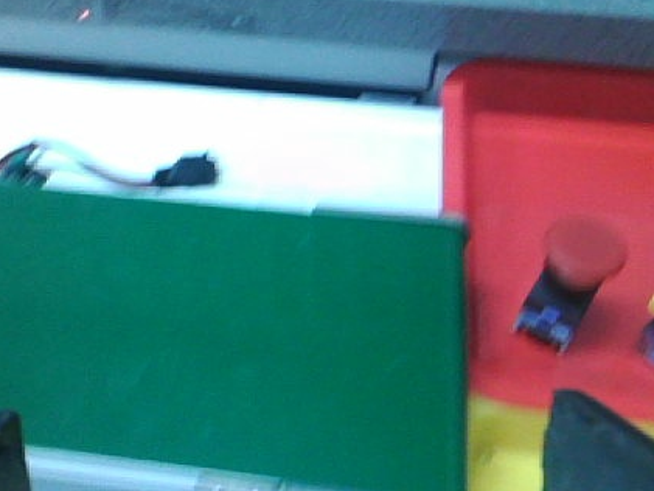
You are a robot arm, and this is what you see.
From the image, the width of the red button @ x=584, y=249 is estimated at 4 centimeters.
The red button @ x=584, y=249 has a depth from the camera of 37 centimeters.
